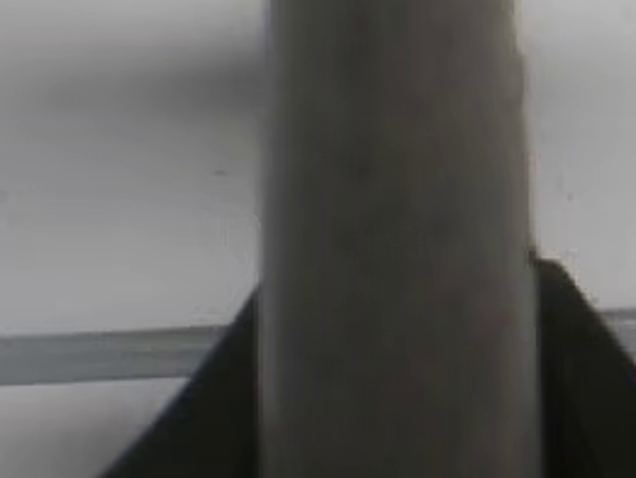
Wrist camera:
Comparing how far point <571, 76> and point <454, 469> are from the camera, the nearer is point <454, 469>.
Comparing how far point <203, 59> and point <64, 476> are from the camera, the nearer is point <203, 59>.
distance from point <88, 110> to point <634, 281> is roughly 0.087 m
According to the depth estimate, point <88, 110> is 0.182 m from the camera.
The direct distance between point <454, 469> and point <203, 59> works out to 0.103 m.
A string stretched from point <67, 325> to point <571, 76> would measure 0.087 m.
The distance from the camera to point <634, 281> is 0.182 m.
